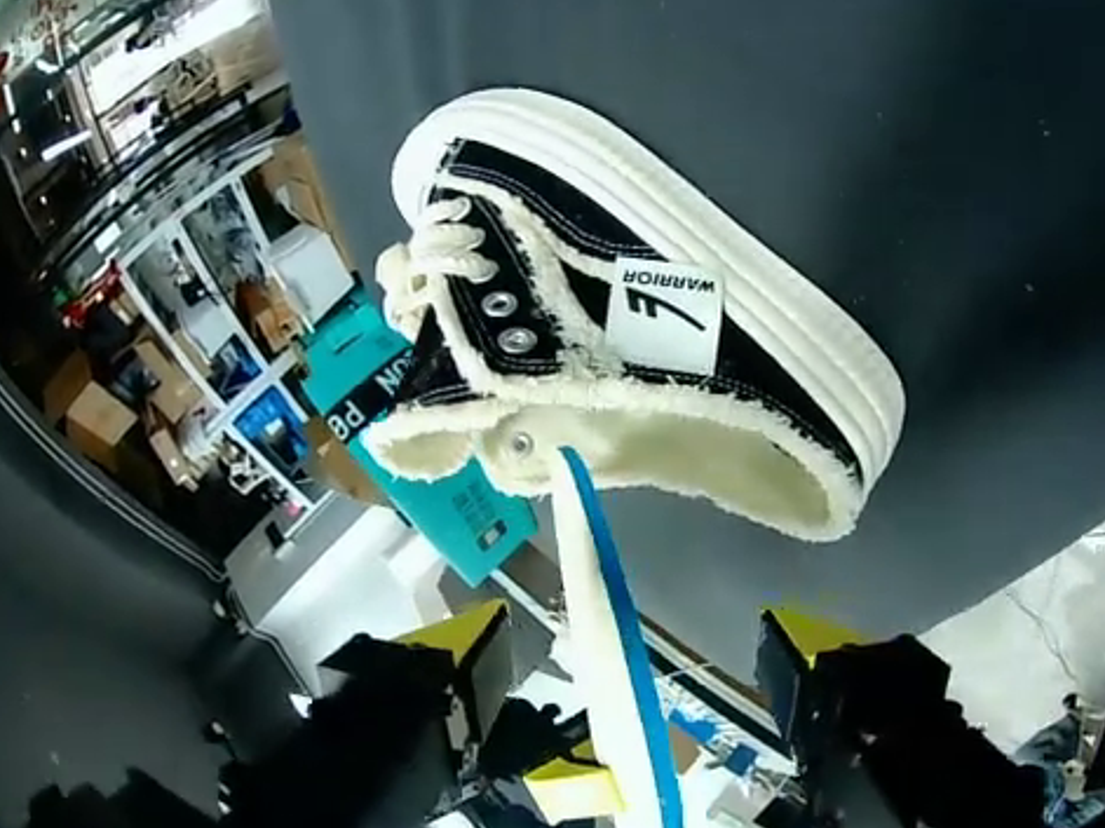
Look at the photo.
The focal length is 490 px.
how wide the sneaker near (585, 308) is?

about 120 mm

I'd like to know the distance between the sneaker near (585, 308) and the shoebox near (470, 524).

about 502 mm

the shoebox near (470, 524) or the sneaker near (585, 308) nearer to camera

the sneaker

